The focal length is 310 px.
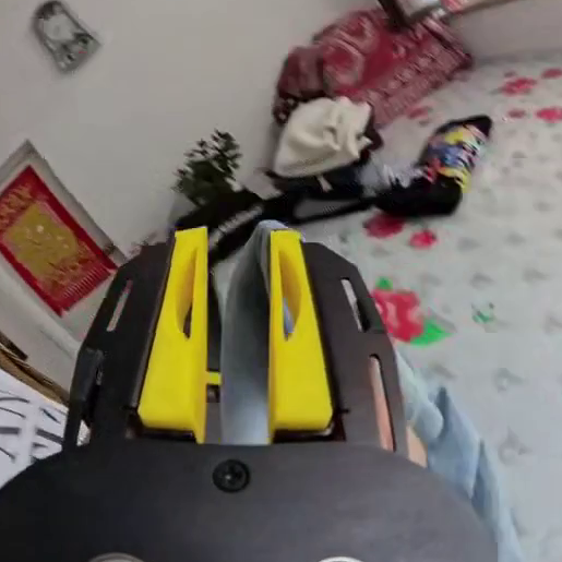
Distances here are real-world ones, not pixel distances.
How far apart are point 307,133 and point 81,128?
60.48 inches

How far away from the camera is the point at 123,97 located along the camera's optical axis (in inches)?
60.93

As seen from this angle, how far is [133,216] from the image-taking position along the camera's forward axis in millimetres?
1923

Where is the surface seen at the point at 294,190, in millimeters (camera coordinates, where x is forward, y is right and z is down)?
(1194, 59, -356)

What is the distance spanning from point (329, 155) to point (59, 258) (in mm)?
2155

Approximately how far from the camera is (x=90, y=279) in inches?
84.43

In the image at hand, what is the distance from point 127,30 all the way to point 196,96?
0.656 m

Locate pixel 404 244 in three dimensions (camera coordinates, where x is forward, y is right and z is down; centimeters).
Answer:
(87.8, 36.5, -9.7)

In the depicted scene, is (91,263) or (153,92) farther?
(91,263)

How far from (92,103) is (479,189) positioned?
211.3 cm

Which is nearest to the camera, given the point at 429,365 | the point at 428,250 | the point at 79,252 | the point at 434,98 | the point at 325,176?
the point at 429,365

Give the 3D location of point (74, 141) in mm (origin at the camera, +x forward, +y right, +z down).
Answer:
(1568, -1336, -901)

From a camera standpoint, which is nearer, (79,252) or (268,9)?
(268,9)

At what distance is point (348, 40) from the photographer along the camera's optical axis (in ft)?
4.659

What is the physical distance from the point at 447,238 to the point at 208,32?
1850 mm

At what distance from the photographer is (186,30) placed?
1.459 metres

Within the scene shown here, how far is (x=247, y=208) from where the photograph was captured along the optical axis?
1307mm

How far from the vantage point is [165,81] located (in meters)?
1.585

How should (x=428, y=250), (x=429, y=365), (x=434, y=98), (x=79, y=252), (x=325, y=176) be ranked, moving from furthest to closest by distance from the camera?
(x=79, y=252) → (x=434, y=98) → (x=325, y=176) → (x=428, y=250) → (x=429, y=365)

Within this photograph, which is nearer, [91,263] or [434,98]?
[434,98]

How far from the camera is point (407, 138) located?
4.385 ft

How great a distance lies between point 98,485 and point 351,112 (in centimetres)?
122.3

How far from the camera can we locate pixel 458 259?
731 mm
